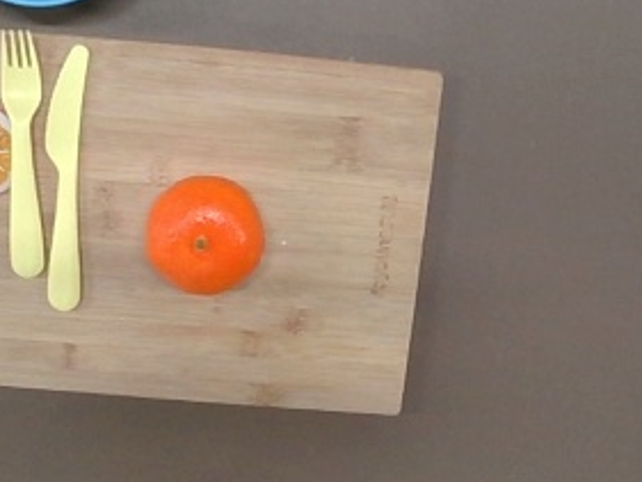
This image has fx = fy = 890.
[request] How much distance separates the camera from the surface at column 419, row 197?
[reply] 59.7 cm.
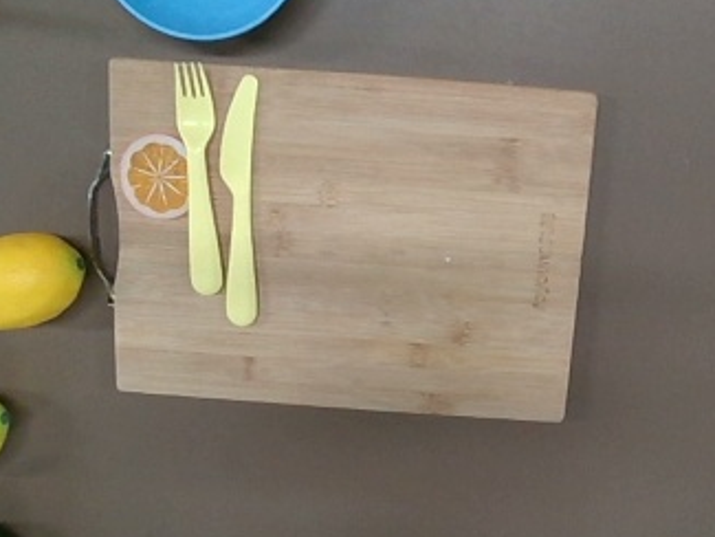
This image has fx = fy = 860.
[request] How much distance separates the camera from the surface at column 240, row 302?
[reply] 62.0 cm.
